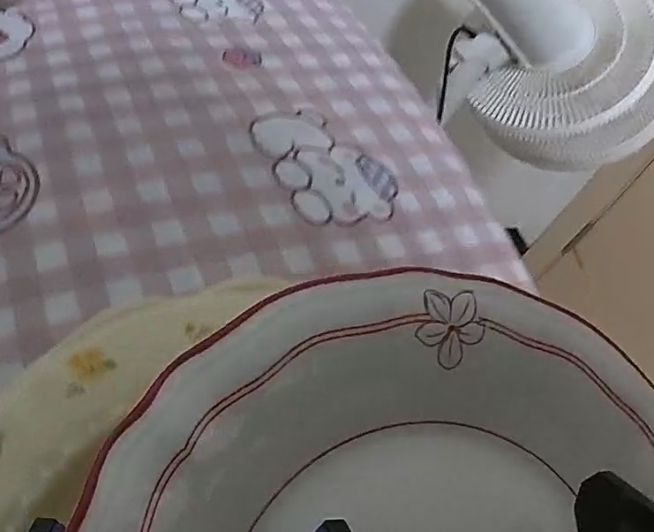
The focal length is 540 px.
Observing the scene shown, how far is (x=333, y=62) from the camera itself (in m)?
0.33

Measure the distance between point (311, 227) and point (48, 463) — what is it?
0.510ft

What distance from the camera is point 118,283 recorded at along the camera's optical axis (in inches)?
7.66

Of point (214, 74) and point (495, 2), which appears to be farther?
point (495, 2)

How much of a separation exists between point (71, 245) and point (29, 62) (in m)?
0.14

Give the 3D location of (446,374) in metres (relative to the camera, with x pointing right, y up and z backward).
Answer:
(0.032, -0.027, -0.137)

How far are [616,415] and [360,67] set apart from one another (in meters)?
0.27

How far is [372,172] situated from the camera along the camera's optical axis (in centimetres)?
27.8

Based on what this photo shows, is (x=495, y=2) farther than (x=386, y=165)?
Yes

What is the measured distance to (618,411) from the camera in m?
0.13

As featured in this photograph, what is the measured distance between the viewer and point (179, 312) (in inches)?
5.82

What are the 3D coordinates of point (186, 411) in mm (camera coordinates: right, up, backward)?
(-28, -30, -105)

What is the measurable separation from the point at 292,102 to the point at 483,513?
0.762 feet

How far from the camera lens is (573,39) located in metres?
0.52

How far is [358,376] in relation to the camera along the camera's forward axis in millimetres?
129

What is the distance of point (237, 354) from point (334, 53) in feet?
0.91

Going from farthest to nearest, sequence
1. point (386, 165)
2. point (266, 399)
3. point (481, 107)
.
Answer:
point (481, 107) > point (386, 165) > point (266, 399)

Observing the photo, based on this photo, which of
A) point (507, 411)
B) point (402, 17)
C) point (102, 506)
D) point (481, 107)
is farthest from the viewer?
point (402, 17)

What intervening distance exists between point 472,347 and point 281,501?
63 mm

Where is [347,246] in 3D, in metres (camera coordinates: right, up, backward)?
(0.009, 0.009, -0.242)

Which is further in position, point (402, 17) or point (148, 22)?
point (402, 17)

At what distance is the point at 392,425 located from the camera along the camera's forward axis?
0.441 ft

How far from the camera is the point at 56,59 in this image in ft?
0.87
